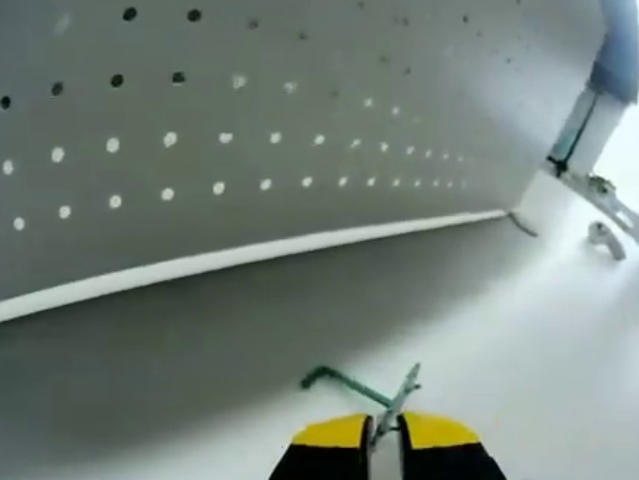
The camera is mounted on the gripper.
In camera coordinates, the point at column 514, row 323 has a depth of 19 centimetres.
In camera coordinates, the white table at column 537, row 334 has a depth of 19 centimetres.
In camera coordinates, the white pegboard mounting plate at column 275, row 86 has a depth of 13 centimetres.
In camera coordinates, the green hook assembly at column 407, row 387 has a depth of 13 centimetres.
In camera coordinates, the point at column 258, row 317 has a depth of 15 centimetres.
